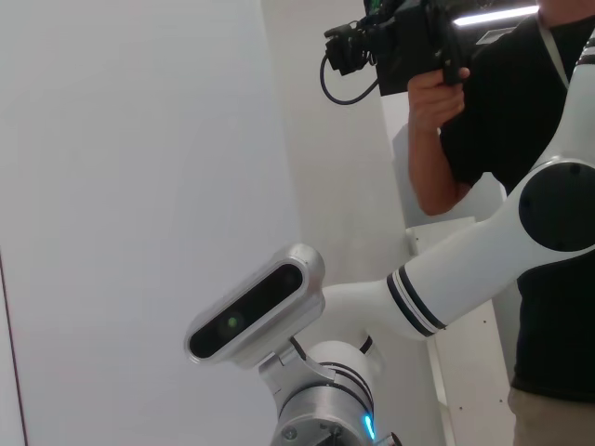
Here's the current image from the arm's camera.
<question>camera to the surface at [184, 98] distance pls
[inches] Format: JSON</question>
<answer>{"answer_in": 29.8}</answer>
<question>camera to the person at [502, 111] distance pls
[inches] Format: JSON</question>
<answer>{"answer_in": 32.0}</answer>
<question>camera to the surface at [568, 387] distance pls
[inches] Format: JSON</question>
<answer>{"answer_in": 31.9}</answer>
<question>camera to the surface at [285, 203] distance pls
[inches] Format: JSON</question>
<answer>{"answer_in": 29.7}</answer>
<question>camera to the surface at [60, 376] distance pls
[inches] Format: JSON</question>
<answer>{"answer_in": 28.1}</answer>
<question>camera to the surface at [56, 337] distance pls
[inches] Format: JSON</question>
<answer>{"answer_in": 28.3}</answer>
